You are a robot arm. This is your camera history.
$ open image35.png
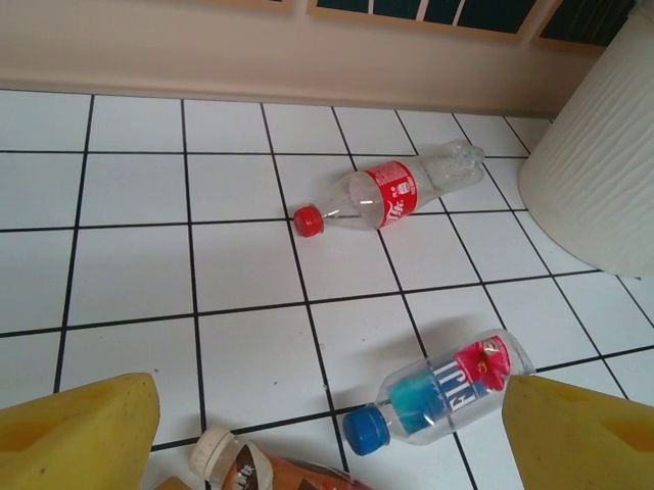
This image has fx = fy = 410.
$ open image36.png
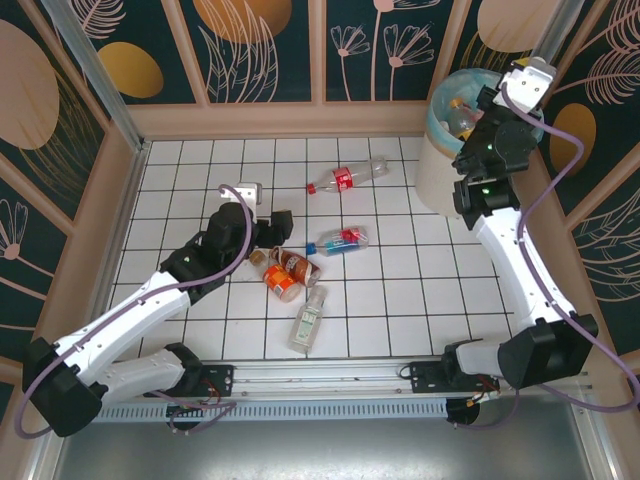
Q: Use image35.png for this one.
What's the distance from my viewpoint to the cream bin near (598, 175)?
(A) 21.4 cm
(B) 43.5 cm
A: (B) 43.5 cm
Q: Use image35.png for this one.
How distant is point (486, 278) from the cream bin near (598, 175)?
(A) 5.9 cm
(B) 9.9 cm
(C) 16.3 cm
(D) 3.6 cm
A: (C) 16.3 cm
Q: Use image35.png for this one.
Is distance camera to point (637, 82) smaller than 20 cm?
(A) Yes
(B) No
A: (B) No
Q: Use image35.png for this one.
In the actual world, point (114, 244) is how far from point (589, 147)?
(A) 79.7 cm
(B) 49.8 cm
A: (B) 49.8 cm
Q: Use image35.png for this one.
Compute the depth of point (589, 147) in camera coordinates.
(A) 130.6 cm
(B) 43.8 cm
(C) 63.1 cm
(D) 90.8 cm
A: (B) 43.8 cm
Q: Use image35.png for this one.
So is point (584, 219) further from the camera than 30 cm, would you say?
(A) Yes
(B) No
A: (A) Yes
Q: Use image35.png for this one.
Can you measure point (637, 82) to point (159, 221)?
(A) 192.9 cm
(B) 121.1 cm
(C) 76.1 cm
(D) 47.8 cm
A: (D) 47.8 cm
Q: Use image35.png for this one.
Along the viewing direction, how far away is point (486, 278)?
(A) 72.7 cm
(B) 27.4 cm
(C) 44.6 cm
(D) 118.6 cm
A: (C) 44.6 cm
